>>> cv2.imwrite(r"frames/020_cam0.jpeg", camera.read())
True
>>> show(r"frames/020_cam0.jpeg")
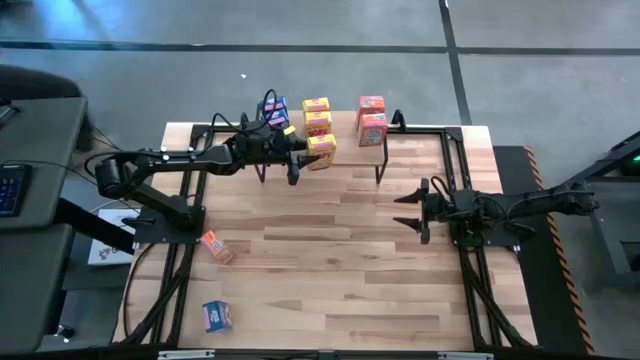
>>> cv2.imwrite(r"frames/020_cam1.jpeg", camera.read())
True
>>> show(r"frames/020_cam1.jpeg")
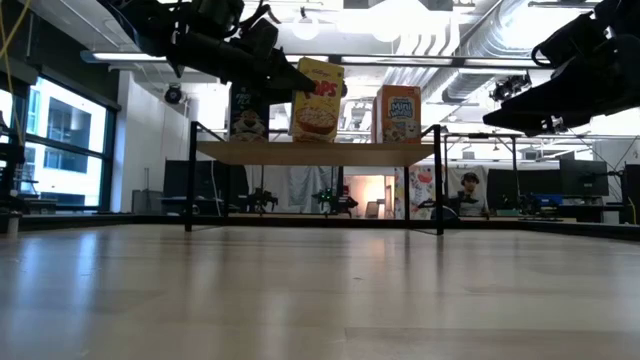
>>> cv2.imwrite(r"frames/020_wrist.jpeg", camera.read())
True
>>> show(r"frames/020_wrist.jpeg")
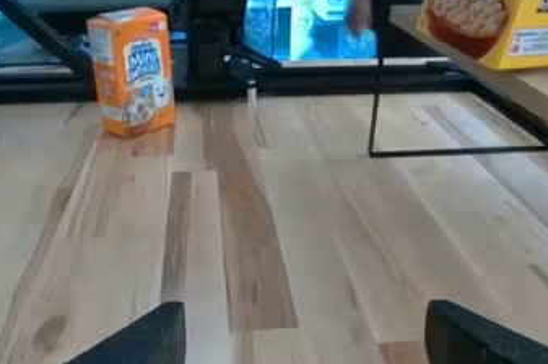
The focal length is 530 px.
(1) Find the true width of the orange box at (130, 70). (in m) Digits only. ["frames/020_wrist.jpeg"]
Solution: 0.083
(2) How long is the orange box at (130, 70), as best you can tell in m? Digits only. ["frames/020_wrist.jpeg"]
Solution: 0.128
